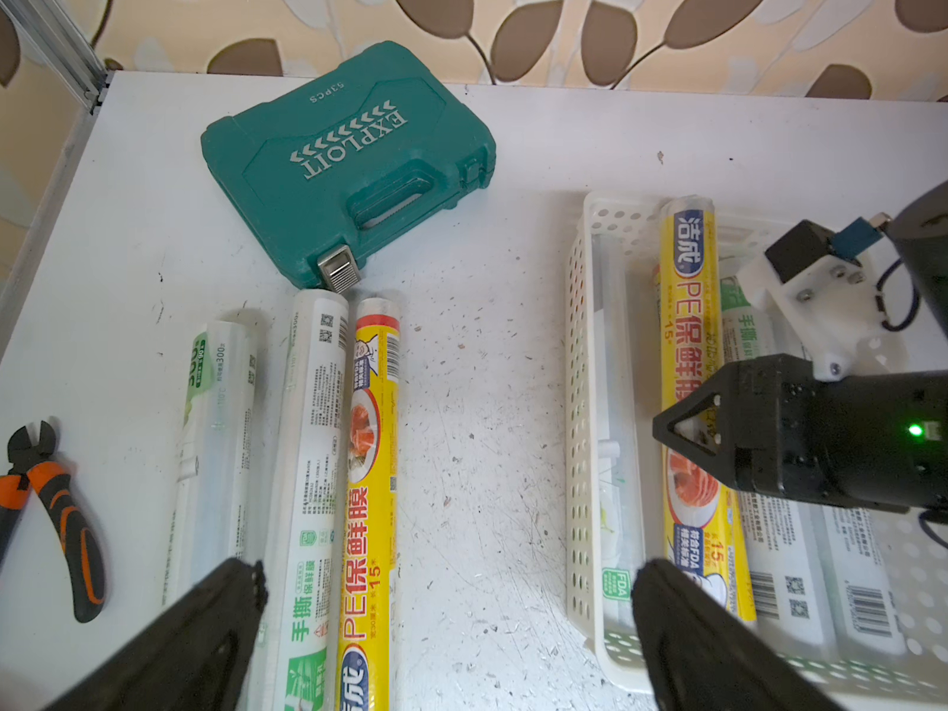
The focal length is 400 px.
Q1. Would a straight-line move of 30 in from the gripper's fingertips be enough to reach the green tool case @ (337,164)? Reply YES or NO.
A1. YES

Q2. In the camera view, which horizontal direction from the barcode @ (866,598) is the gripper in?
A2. left

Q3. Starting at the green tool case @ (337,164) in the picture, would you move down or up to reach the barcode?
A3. down

